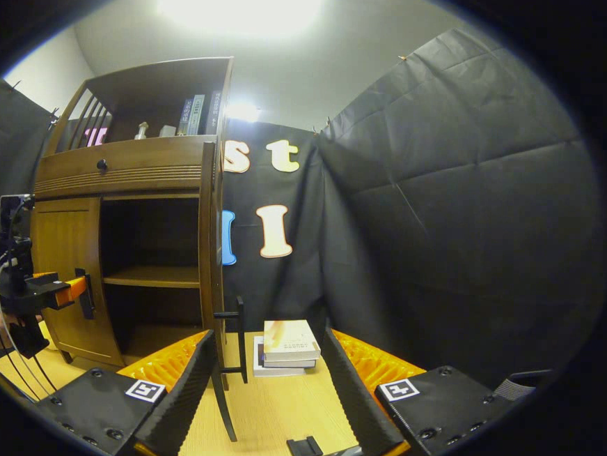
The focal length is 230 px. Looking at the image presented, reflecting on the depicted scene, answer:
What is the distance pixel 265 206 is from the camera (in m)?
1.217

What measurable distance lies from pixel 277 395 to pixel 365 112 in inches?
49.21

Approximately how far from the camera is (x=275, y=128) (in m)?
1.409

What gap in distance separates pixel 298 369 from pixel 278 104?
1.806 metres

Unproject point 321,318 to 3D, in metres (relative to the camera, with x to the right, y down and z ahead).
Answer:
(0.113, 0.566, 1.159)

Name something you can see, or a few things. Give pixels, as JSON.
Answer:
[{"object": "glare", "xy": [241, 7]}]

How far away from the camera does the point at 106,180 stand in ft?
1.151

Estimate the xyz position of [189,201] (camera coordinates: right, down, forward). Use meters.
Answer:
(-0.264, -0.075, 0.474)

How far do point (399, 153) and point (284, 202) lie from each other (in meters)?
0.725

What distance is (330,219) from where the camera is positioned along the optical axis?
1.145m

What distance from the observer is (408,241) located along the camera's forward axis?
2.221ft

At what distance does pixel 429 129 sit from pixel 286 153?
0.969 m

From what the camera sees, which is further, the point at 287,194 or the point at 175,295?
the point at 287,194

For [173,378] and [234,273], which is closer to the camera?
[173,378]

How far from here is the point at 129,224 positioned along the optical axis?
62.4 centimetres

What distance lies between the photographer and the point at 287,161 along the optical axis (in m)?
1.344

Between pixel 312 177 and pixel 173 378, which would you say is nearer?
pixel 173 378

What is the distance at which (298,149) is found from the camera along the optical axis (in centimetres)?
140.7
